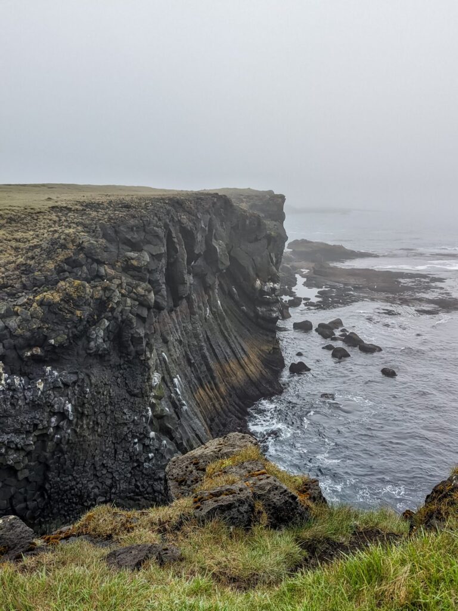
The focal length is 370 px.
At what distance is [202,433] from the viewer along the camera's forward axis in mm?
22969

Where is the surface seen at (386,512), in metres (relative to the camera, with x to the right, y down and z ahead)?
(4.00, 5.28, 9.34)

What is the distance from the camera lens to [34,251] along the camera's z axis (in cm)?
1930

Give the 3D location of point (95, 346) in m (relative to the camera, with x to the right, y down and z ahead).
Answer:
(-6.58, 2.02, 18.11)

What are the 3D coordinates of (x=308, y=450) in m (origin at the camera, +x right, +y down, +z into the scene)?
(5.44, 10.00, 25.25)

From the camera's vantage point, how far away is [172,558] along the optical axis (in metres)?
6.24

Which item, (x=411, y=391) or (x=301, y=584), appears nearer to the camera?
(x=301, y=584)

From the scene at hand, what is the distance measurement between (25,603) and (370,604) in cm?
375

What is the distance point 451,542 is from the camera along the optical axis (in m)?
4.56

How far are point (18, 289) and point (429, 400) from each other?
32.2 meters

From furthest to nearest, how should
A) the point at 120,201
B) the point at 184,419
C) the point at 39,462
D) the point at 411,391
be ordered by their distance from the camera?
the point at 411,391 > the point at 120,201 > the point at 184,419 > the point at 39,462

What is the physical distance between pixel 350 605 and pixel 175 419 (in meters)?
18.3

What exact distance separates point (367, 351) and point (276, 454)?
72.4 feet

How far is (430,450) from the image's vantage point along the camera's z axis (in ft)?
82.4

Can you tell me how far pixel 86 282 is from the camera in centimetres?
1902

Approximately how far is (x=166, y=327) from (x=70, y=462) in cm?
1075

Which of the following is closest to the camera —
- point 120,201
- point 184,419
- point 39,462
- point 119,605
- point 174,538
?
point 119,605

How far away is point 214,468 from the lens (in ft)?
35.3

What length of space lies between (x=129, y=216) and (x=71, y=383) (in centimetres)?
1157

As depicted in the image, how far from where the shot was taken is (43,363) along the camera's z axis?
54.8 ft

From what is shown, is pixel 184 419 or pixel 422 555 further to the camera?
pixel 184 419

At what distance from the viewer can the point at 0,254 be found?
18578 millimetres
